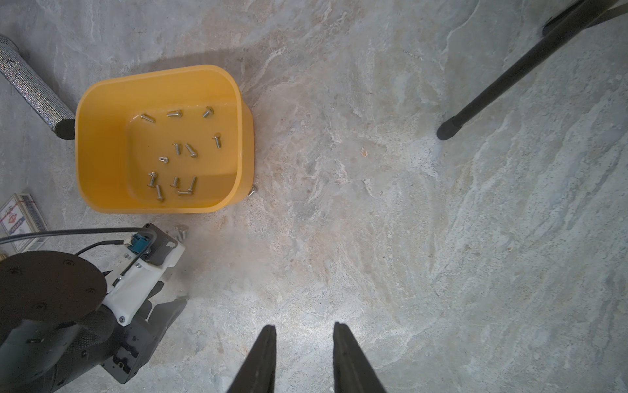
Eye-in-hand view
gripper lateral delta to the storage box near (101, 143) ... 31 cm to the left.
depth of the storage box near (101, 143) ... 33 cm.
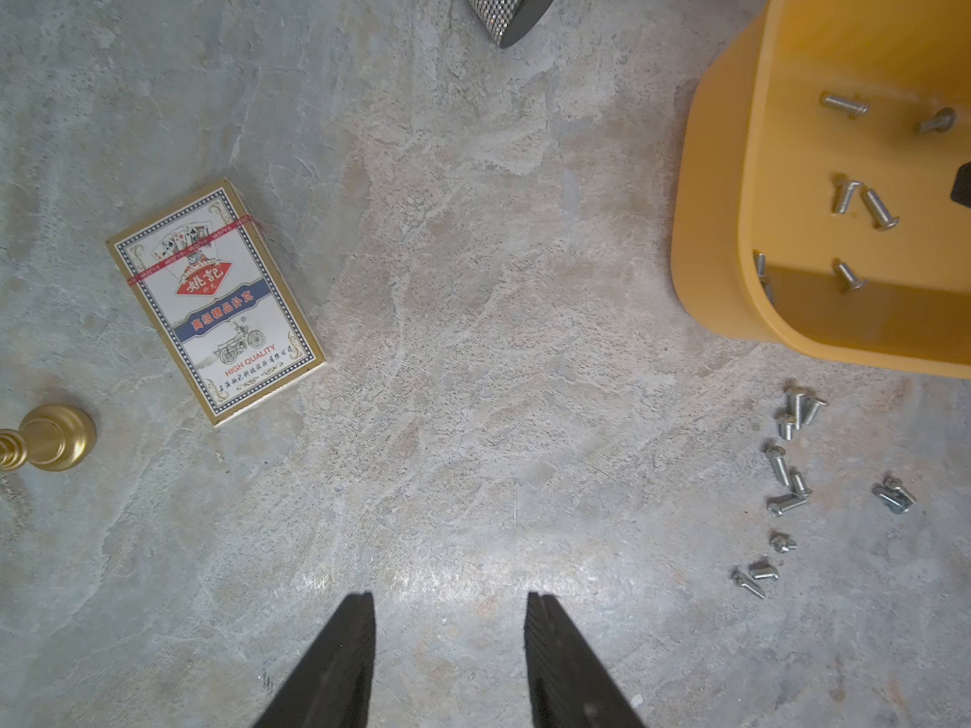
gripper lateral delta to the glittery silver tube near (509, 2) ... 2 cm to the right.
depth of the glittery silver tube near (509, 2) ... 18 cm.
